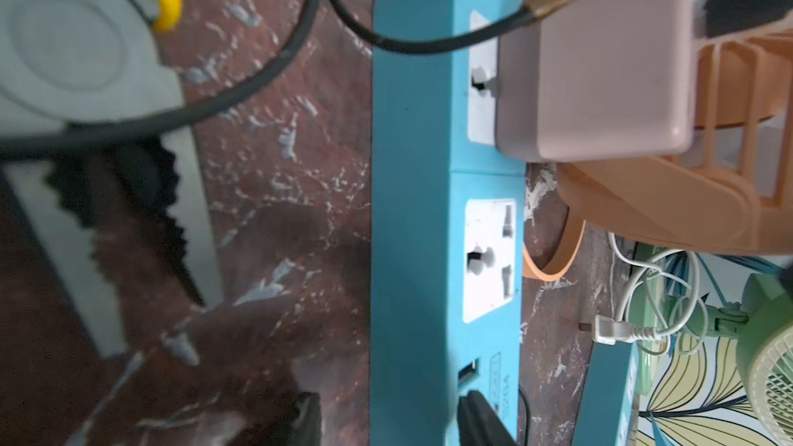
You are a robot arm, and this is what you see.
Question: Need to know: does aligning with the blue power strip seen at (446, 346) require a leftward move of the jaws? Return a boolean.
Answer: false

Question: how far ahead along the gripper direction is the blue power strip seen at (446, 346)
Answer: about 0.008m

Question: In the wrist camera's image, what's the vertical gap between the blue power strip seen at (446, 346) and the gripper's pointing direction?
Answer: up by 0.013m

